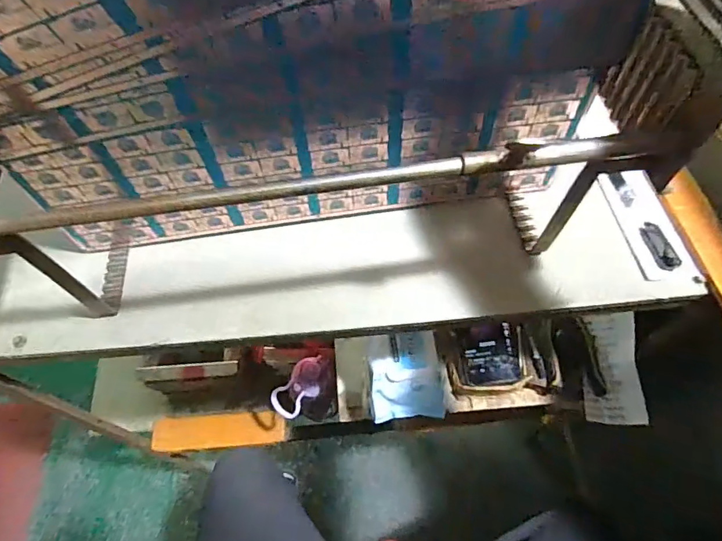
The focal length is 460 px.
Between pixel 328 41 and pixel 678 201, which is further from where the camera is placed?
pixel 678 201

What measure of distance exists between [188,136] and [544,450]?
109.1 cm

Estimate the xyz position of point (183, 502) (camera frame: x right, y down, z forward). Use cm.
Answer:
(-44.4, 58.0, 114.3)

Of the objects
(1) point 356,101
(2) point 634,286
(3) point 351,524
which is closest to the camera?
(1) point 356,101

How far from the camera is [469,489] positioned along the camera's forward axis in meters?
1.16

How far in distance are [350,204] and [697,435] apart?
567 millimetres

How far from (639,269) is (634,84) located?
0.19 m

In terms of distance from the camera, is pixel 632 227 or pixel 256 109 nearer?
pixel 256 109

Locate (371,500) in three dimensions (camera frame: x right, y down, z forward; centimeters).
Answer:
(2.4, 54.6, 110.2)

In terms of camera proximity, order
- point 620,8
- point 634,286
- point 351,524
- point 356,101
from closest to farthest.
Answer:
point 620,8 → point 356,101 → point 634,286 → point 351,524

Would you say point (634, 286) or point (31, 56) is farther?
point (634, 286)

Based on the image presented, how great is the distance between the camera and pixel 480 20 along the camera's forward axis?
31.6 cm

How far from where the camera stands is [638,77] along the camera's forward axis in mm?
345

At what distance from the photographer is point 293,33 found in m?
0.30

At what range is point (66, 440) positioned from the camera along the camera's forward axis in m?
1.19

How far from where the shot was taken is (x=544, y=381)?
2.099ft

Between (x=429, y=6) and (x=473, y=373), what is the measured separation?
1.533 feet

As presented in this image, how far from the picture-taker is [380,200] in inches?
19.44

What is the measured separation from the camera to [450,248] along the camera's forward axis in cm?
48.3

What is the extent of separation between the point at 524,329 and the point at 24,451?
160.6 cm

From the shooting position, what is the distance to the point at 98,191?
16.61 inches

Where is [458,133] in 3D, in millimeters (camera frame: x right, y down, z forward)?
(89, -127, 427)

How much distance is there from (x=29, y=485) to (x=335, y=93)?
1.70 m
